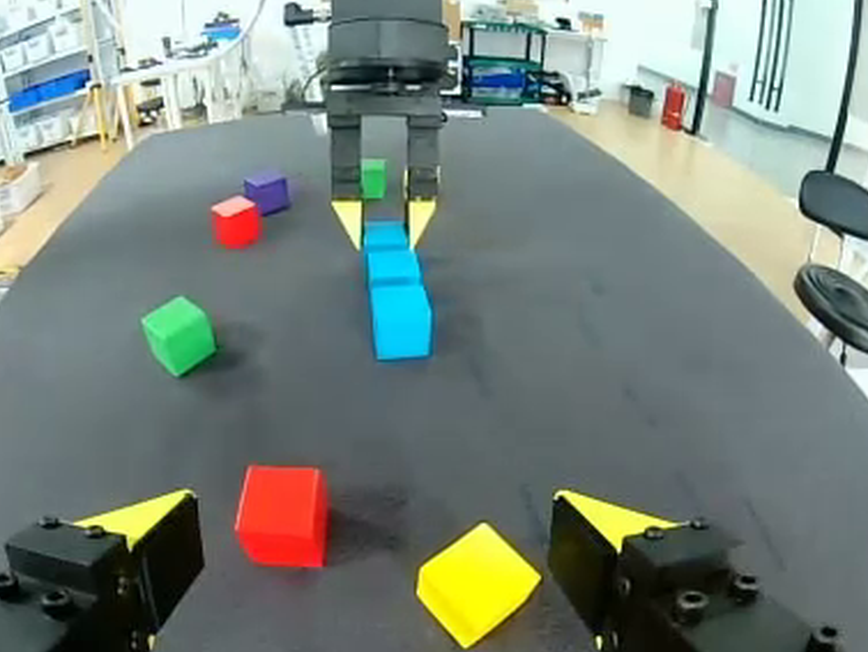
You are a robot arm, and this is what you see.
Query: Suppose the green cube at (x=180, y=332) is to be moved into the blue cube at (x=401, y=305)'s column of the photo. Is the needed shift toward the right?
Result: yes
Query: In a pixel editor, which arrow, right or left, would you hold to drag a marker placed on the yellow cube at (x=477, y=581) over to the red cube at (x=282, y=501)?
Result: left
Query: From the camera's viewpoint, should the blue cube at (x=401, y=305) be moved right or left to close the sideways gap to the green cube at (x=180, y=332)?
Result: left
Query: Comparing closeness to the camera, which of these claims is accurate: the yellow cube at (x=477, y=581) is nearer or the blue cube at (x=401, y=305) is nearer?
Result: the yellow cube is nearer
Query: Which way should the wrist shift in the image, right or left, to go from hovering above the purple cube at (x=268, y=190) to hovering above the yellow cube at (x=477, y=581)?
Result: right
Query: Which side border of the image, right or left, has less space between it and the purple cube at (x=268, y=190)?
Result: left
